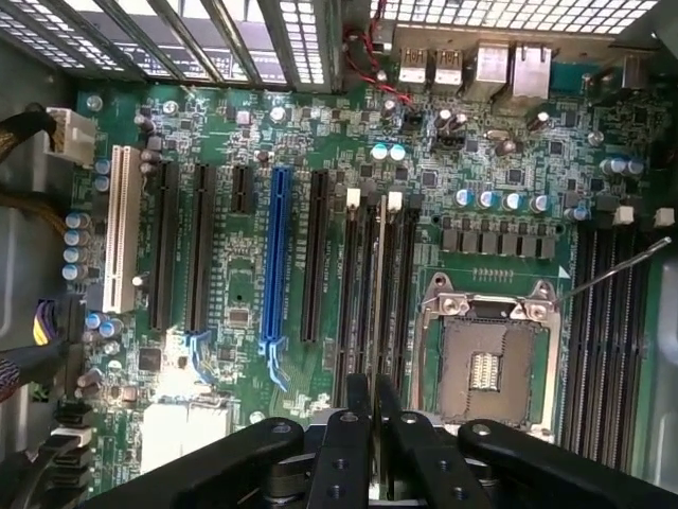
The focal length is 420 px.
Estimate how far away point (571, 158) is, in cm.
22.2
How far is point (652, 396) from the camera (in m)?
0.22
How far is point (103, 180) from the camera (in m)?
0.22
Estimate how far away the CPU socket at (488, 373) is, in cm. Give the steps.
Actual size ≈ 4.7 cm
Edge pixels: (442, 370), (530, 377)
Size in pixels = √((530 - 442)² + (377 - 370)²) = 88 px
Depth = focal length × actual size / size in pixels = 420 × 4.7 / 88 = 22.4 cm
